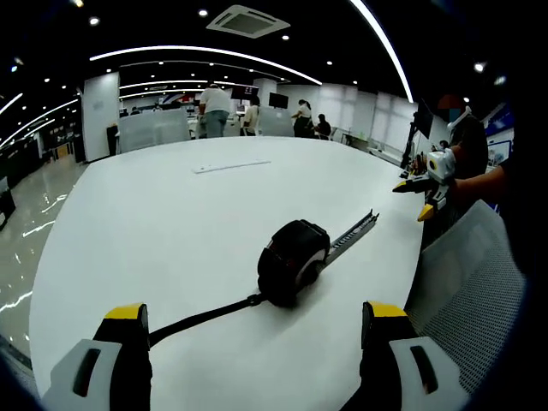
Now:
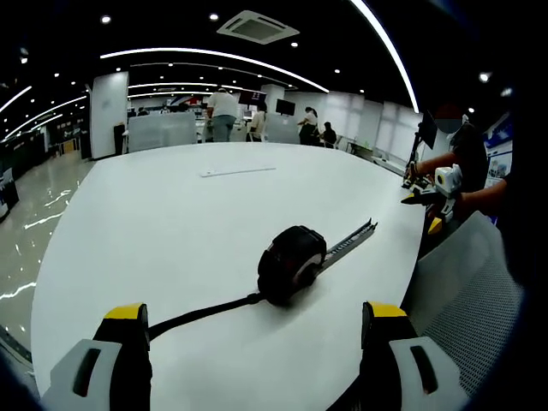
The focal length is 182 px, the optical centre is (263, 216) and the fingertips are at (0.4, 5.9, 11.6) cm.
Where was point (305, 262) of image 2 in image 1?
[308, 259]
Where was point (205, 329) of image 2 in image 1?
[207, 332]
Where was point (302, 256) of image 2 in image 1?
[305, 254]
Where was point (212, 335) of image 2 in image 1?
[214, 339]
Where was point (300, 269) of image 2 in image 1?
[304, 267]
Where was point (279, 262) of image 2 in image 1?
[280, 260]
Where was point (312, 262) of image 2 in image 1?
[315, 259]
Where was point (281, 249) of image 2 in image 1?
[281, 246]
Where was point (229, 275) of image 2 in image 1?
[228, 275]
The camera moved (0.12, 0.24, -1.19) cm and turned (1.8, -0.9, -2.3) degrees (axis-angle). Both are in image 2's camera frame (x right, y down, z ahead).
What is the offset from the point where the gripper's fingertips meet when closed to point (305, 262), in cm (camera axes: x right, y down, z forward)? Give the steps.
In image 1: (308, 259)
Lens distortion: small
With the camera's turn undone = (308, 259) rotated by (-1.8, 0.9, 2.3) degrees = (310, 267)
Disparity in x = 310 - 305 = 5 px, too small to triangulate
Depth by eye ≈ 17.9 cm
Right of the camera ≈ 4.3 cm
Down from the camera ≈ 4.7 cm
From the fingertips = (right, down, depth) - fingertips = (4.3, 4.7, 17.9) - (0.4, 5.9, 11.6) = (3.9, -1.2, 6.3) cm
Would the fingertips close on that exact spot? no
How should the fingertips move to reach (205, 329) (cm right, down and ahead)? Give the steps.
In image 1: (207, 332)
Lens distortion: too large to triangulate
Depth by eye ≈ 15.9 cm
Right of the camera ≈ -6.1 cm
Down from the camera ≈ 11.9 cm
From the fingertips = (right, down, depth) - fingertips = (-6.1, 11.9, 15.9) - (0.4, 5.9, 11.6) = (-6.5, 6.0, 4.3) cm
Would the fingertips close on that exact spot? no
